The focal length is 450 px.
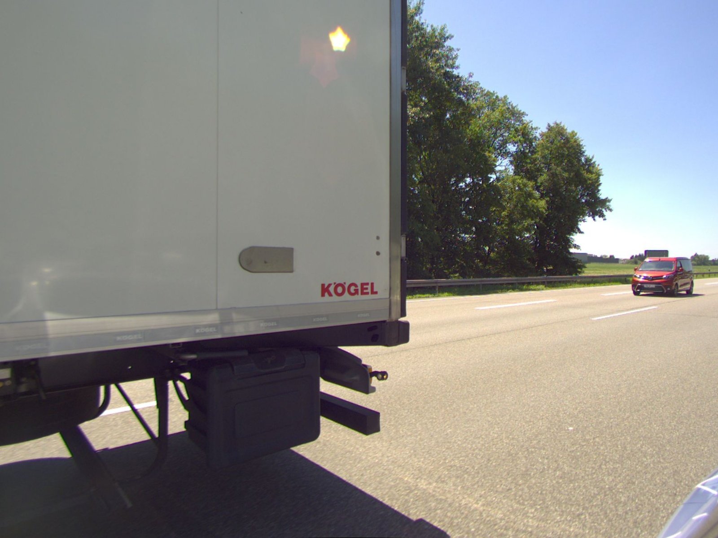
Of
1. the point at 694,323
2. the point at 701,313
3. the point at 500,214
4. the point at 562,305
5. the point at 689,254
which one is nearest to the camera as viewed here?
the point at 694,323

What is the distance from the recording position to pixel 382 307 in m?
14.9

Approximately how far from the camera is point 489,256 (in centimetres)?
4060

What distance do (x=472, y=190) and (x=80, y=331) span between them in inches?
1319

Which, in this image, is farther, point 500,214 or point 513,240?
point 513,240

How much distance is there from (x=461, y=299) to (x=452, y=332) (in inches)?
358

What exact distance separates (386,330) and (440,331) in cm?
120

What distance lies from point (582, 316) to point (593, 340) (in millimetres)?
4398

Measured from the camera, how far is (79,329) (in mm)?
1609

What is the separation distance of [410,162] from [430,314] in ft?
33.3

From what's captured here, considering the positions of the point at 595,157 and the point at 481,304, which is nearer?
the point at 481,304

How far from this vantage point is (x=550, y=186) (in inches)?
1718

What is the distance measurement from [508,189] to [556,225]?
1079 cm

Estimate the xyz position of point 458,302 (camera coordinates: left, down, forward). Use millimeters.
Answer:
(-3756, 1235, 16806)

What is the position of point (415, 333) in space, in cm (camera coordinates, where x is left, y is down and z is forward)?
(-121, 132, 955)

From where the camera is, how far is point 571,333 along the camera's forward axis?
954 centimetres

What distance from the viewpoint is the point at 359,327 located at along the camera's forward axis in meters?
10.4

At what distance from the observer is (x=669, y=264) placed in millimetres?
24809

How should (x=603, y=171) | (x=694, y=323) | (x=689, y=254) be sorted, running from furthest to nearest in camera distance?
1. (x=603, y=171)
2. (x=689, y=254)
3. (x=694, y=323)

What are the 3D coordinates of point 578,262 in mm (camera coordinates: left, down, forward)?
(-22619, -646, 46164)

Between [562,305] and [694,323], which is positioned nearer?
[694,323]

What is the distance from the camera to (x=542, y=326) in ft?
34.8

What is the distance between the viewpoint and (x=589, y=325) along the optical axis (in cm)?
1076
